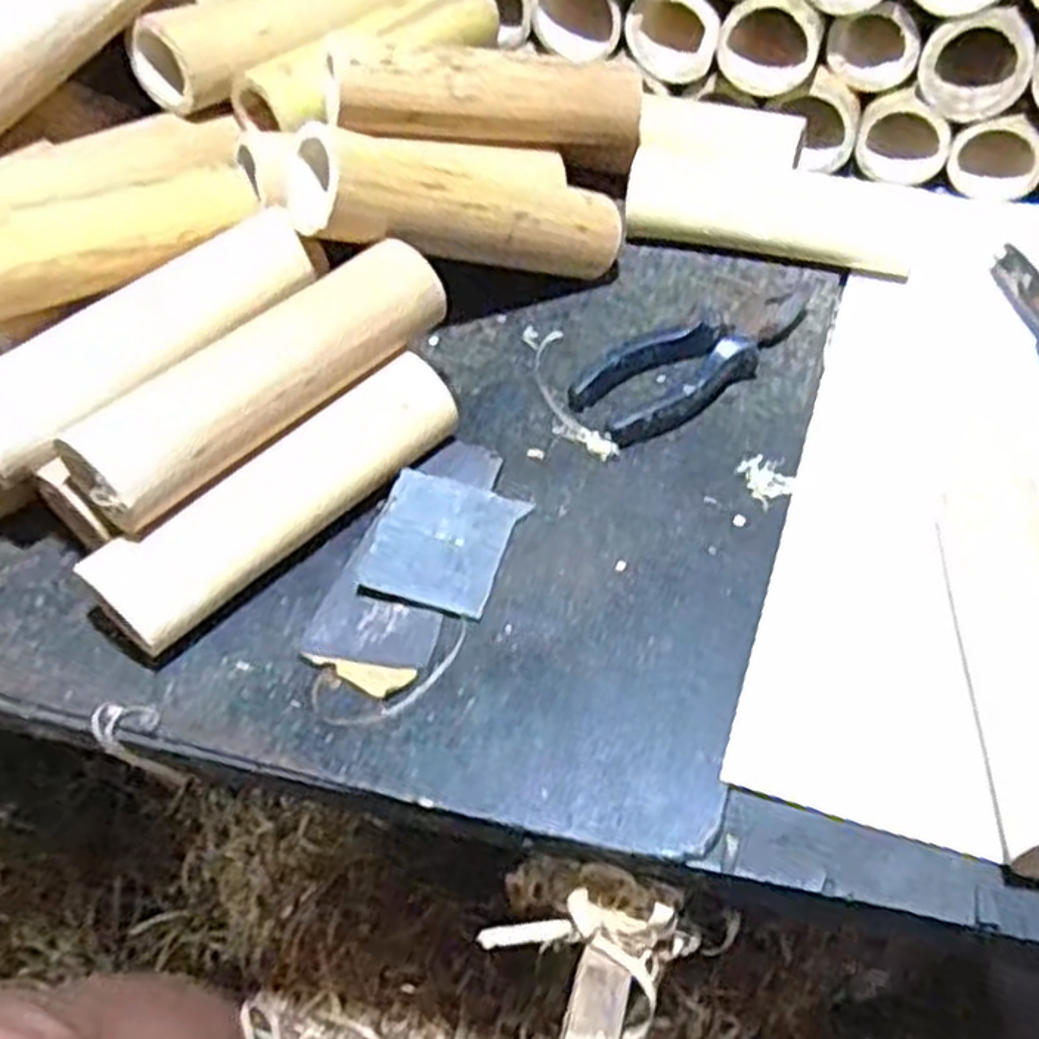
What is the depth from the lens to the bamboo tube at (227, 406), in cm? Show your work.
Opposite edges: (81, 495), (429, 263)
True size across the line of sight: about 19.1 cm
Apparent size = sqrt((429 - 81)^2 + (495 - 263)^2) = 418 px
Focal length: about 960 px
Depth = focal length * true size / apparent size = 960 * 19.1 / 418 = 43.9 cm
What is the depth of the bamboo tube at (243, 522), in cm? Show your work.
Opposite edges: (108, 618), (434, 373)
True size across the line of sight: about 19.2 cm
Apparent size = sqrt((434 - 108)^2 + (618 - 373)^2) = 408 px
Depth = focal length * true size / apparent size = 960 * 19.2 / 408 = 45.2 cm
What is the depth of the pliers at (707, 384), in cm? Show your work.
Opposite edges: (572, 412), (809, 293)
True size across the line of sight: about 14.8 cm
Apparent size = sqrt((809 - 572)^2 + (412 - 293)^2) = 265 px
Depth = focal length * true size / apparent size = 960 * 14.8 / 265 = 53.6 cm
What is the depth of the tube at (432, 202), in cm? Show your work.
Opposite edges: (283, 177), (623, 232)
True size across the line of sight: about 18.6 cm
Apparent size = sqrt((623 - 283)^2 + (232 - 177)^2) = 344 px
Depth = focal length * true size / apparent size = 960 * 18.6 / 344 = 51.9 cm
